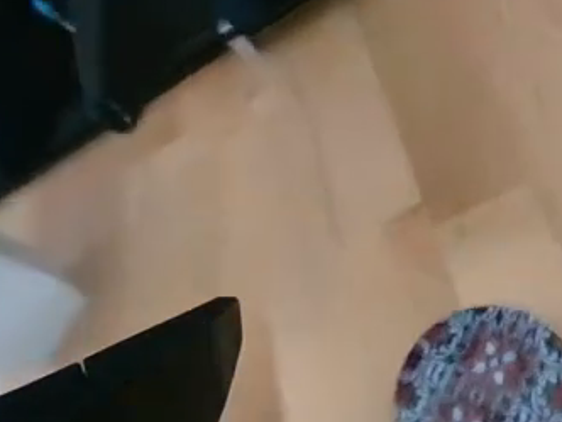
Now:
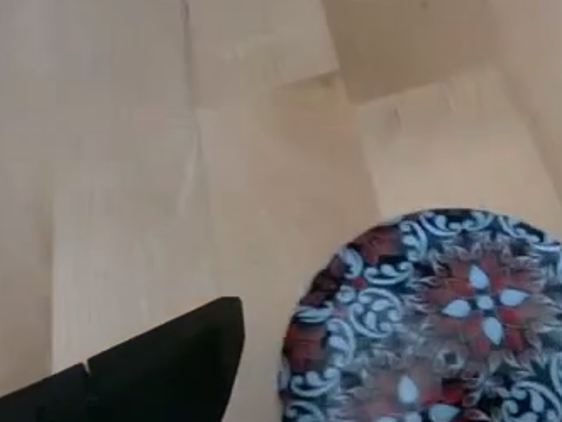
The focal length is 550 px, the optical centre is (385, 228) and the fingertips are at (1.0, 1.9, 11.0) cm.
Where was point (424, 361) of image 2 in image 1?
[464, 398]
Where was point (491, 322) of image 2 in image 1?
[498, 373]
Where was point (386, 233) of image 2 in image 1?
[442, 327]
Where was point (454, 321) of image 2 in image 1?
[478, 375]
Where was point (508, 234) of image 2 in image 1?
[507, 319]
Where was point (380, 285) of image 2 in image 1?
[438, 358]
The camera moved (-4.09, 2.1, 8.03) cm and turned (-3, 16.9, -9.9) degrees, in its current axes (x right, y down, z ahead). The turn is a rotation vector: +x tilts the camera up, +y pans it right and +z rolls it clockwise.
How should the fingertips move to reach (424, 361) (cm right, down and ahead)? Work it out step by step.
Same point in image 1: (464, 398)
Lens distortion: small
Corrected for the turn = (464, 398) rotated by (3, -16.9, 9.9) degrees = (273, 365)
Disparity in x = 273 - 424 = -151 px
Pixels from centre = 273 - 385 = -112 px
Depth = (focal length · move right - pixels from centre · move ahead) / disparity = (550 · (-4.09) - (-112) · 8.03) / (-151) = (-2249.5 - (-899.36)) / (-151) = -1350.14 / (-151) = 8.9 cm
Right of the camera = (x - centre x) · depth / focal length = (424 - 385) · 8.9 / 550 = 0.6 cm
Down from the camera = (y - centre y) · depth / focal length = (361 - 228) · 8.9 / 550 = 2.2 cm
Offset = (right, down, depth) - fingertips = (0.6, 2.2, 8.9) - (1.0, 1.9, 11.0) = (-0.4, 0.3, -2.1) cm
Would closing now pinch that exact spot? yes
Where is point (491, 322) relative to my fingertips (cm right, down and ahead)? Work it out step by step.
Same point in image 1: (498, 373)
Lens distortion: small
Corrected for the turn = (498, 373) rotated by (3, -16.9, 9.9) degrees = (311, 344)
Disparity in x = 311 - 491 = -180 px
Pixels from centre = 311 - 385 = -74 px
Depth = (focal length · move right - pixels from centre · move ahead) / disparity = (550 · (-4.09) - (-74) · 8.03) / (-180) = (-2249.5 - (-594.22)) / (-180) = -1655.28 / (-180) = 9.2 cm
Right of the camera = (x - centre x) · depth / focal length = (491 - 385) · 9.2 / 550 = 1.8 cm
Down from the camera = (y - centre y) · depth / focal length = (322 - 228) · 9.2 / 550 = 1.6 cm
Offset = (right, down, depth) - fingertips = (1.8, 1.6, 9.2) - (1.0, 1.9, 11.0) = (0.8, -0.3, -1.8) cm
Would closing now pinch that exact spot? yes
